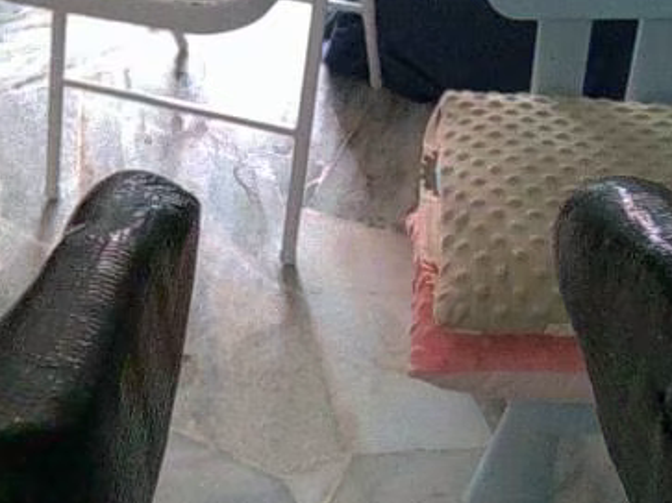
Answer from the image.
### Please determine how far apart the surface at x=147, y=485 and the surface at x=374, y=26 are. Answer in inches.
44.6

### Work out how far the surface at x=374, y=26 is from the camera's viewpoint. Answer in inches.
45.3

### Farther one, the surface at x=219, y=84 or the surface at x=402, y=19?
surface at x=219, y=84

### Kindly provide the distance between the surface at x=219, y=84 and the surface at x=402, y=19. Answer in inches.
14.8

